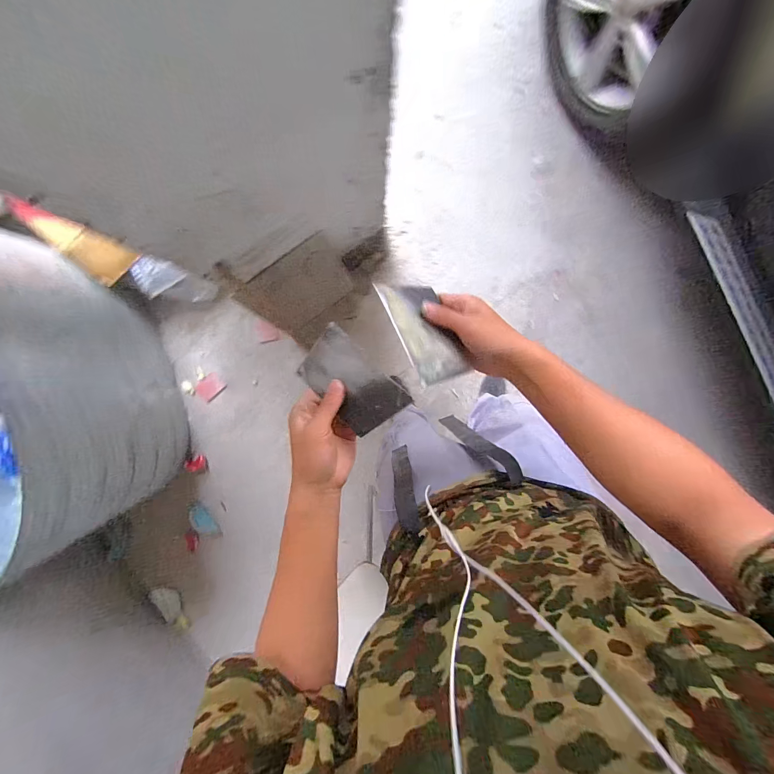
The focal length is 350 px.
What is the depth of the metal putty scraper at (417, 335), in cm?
41.3
